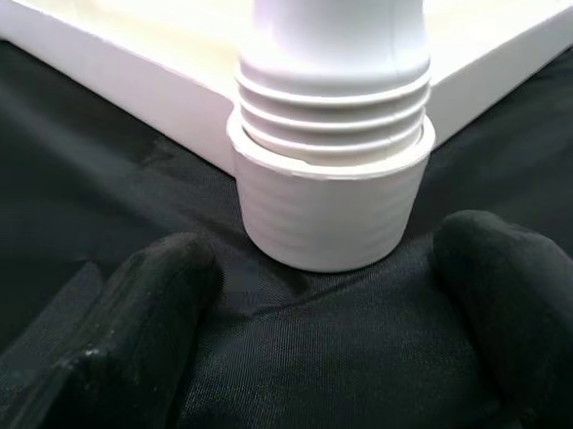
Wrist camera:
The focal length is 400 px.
1. how about pixel (122, 137), is it farther than 0.3 metres from the camera
Write 1 for yes and 0 for no.
0
2. For pixel (417, 118) and pixel (572, 194), which is farther from the camera? Tell me briefly.
My answer is pixel (572, 194).
3. please estimate depth for pixel (278, 10)
Tell me briefly.
0.068 metres, roughly.
4. how far away is pixel (370, 281) from the camera in this shot
Tell me briefly.
It's 0.105 metres away.
5. What is the distance between the camera and pixel (358, 133)? Tell me briefly.
I'd estimate 0.073 metres.
